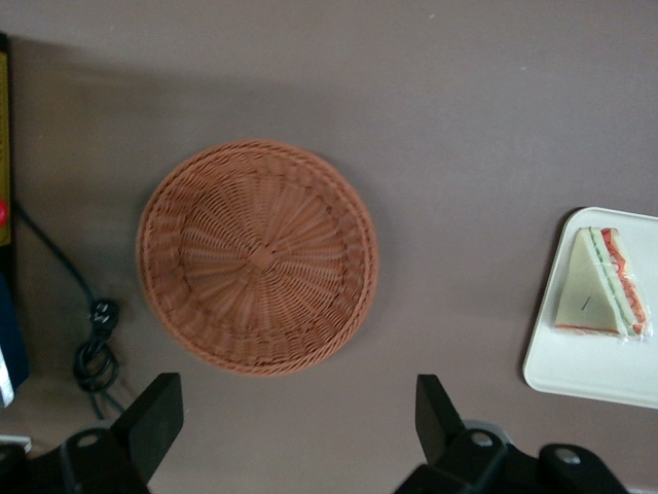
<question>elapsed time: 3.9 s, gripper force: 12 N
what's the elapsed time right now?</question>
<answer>The elapsed time is 3.9 s.</answer>
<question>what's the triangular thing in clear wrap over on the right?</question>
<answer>It's a wedge-shaped sandwich.</answer>
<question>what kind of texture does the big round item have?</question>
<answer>It has a woven wicker texture with strands radiating from the center.</answer>
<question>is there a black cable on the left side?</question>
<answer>Yes, a black cable is bundled up on the left side.</answer>
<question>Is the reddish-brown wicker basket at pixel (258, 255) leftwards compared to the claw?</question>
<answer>Yep</answer>
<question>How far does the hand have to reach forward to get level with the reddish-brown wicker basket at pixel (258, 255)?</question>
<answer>The gripper's remaining advance to be level with the reddish-brown wicker basket at pixel (258, 255) is 36.1 centimetres.</answer>
